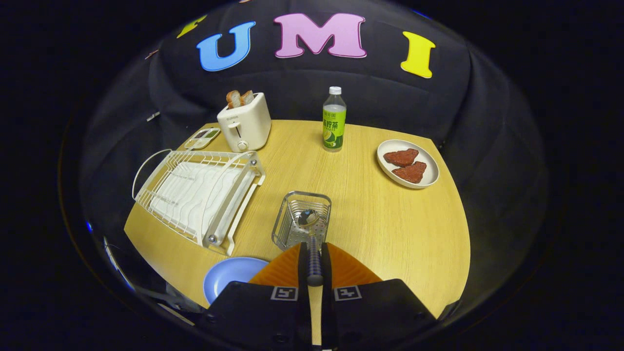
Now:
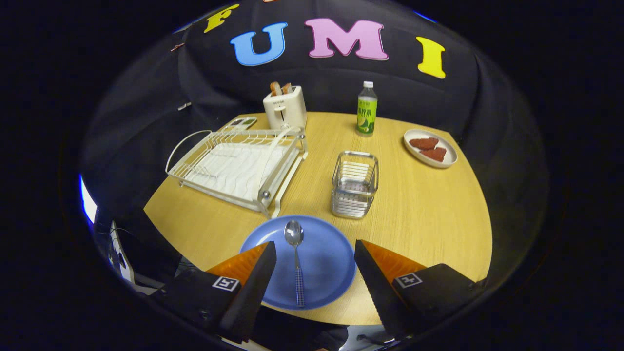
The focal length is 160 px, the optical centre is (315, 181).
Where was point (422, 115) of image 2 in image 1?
[402, 119]
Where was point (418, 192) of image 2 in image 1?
[386, 223]
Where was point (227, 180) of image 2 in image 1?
[186, 209]
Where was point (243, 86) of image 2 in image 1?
[208, 92]
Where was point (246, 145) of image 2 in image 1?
[205, 166]
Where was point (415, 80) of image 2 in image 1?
[396, 80]
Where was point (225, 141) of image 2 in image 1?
[185, 161]
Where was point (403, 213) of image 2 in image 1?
[366, 251]
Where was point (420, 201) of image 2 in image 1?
[388, 235]
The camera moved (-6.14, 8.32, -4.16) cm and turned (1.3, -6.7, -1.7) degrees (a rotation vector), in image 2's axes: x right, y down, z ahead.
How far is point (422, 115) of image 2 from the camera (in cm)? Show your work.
In image 1: (402, 119)
Lens distortion: too large to triangulate
Depth by eye ≈ 61.8 cm
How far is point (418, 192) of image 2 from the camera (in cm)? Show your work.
In image 1: (386, 223)
Lens distortion: too large to triangulate
Depth by eye ≈ 32.0 cm
